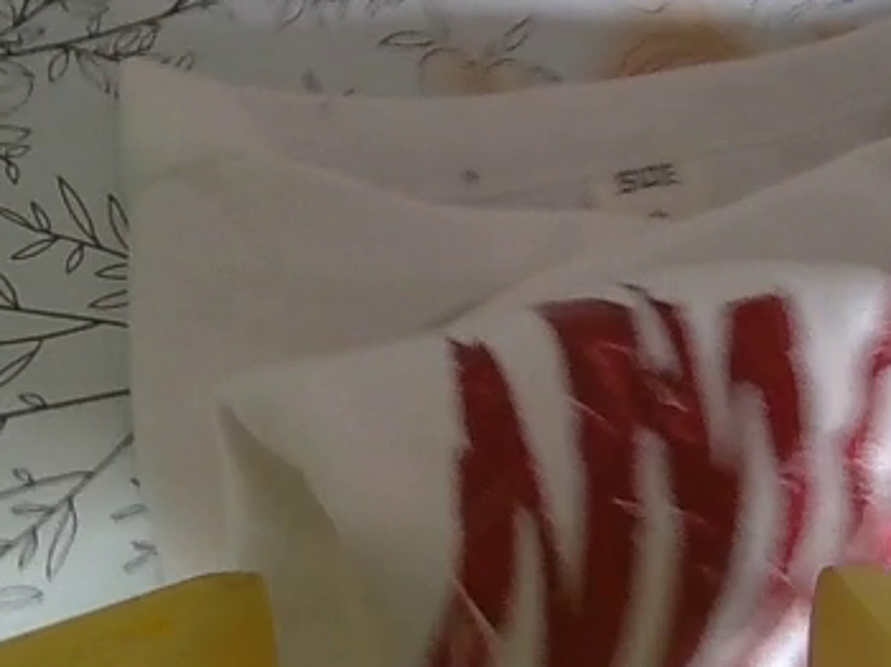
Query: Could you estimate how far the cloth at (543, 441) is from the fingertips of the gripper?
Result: 0.7 inches
